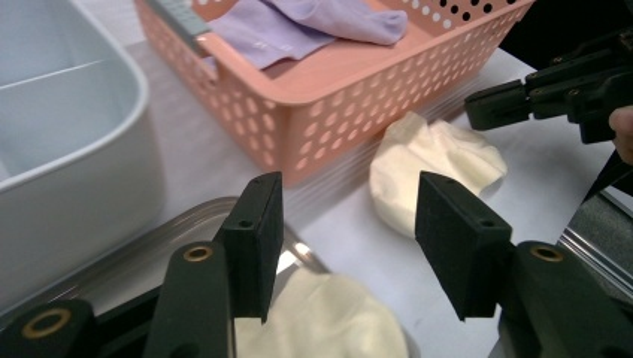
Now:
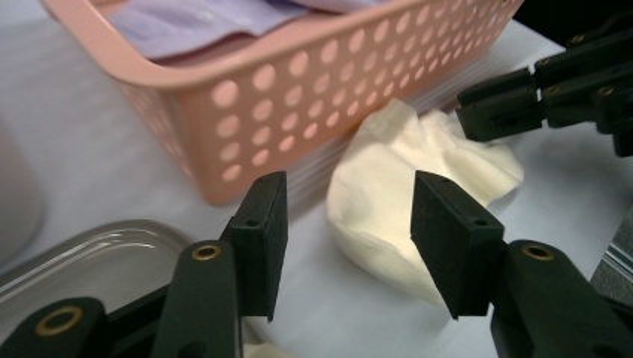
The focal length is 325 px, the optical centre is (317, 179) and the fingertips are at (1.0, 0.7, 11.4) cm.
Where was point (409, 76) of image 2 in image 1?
[420, 94]
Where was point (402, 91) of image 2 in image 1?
[414, 105]
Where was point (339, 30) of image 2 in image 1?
[384, 67]
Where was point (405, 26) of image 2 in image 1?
[422, 60]
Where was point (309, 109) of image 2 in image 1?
[355, 119]
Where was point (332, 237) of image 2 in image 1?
[374, 209]
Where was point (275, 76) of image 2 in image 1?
[343, 97]
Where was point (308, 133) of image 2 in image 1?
[350, 136]
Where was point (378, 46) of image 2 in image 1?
[403, 75]
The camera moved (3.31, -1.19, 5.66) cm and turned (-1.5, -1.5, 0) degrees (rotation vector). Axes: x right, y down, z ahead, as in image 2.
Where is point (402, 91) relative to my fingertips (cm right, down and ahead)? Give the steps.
In image 1: (414, 105)
Lens distortion: small
Without the rotation = (414, 105) rotated by (1.5, 1.5, 0) degrees = (424, 95)
Disparity in x = 424 − 402 = 22 px
Pixels from centre = 424 − 317 = 107 px
Depth = (focal length × move right − pixels from centre × move ahead) / disparity = (325 × 3.31 − 107 × 5.66) / 22 = (1075.75 − 605.62) / 22 = 470.13 / 22 = 21.4 cm
Right of the camera = (x − centre x) × depth / focal length = (402 − 317) × 21.4 / 325 = 5.6 cm
Down from the camera = (y − centre y) × depth / focal length = (91 − 179) × 21.4 / 325 = -5.8 cm
Offset = (right, down, depth) − fingertips = (5.6, -5.8, 21.4) − (1.0, 0.7, 11.4) = (4.6, -6.5, 10.0) cm
Between the fingers? no
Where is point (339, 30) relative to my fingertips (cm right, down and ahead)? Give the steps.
In image 1: (384, 67)
Lens distortion: small
Without the rotation = (384, 67) rotated by (1.5, 1.5, 0) degrees = (394, 57)
Disparity in x = 394 − 339 = 55 px
Pixels from centre = 394 − 317 = 77 px
Depth = (focal length × move right − pixels from centre × move ahead) / disparity = (325 × 3.31 − 77 × 5.66) / 55 = (1075.75 − 435.82) / 55 = 639.93 / 55 = 11.6 cm
Right of the camera = (x − centre x) × depth / focal length = (339 − 317) × 11.6 / 325 = 0.8 cm
Down from the camera = (y − centre y) × depth / focal length = (30 − 179) × 11.6 / 325 = -5.3 cm
Offset = (right, down, depth) − fingertips = (0.8, -5.3, 11.6) − (1.0, 0.7, 11.4) = (-0.2, -6.0, 0.2) cm
Between the fingers? no
